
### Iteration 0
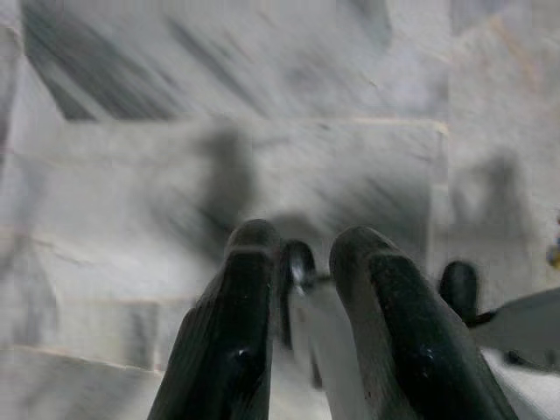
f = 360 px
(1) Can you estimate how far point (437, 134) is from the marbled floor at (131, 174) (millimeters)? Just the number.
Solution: 561
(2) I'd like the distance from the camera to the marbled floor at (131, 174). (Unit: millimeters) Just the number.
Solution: 632
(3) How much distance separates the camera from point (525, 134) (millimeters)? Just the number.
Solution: 671

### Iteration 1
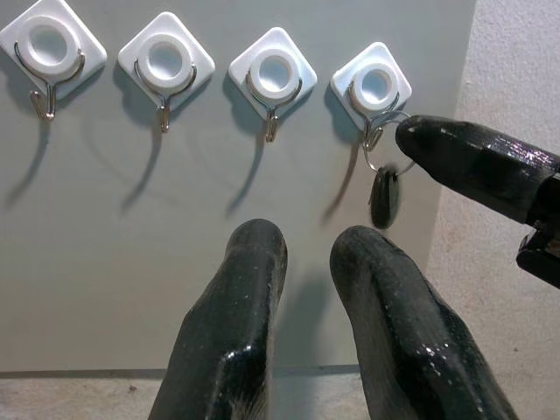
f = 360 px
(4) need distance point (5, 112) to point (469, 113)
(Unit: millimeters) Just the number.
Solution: 277

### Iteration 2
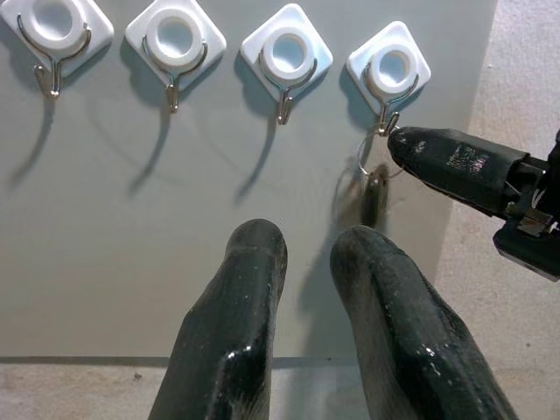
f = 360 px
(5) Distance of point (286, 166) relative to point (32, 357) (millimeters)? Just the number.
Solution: 202
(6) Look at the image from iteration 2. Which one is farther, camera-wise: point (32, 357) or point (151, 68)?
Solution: point (32, 357)
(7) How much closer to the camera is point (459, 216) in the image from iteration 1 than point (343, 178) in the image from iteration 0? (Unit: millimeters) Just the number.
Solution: 393
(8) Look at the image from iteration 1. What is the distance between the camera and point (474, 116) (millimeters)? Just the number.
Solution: 237
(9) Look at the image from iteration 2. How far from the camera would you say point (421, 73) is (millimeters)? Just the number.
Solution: 209
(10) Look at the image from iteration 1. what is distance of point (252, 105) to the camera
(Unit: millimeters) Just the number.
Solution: 209
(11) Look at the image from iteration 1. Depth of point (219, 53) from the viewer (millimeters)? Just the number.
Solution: 201
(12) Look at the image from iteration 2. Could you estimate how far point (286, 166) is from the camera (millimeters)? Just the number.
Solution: 215
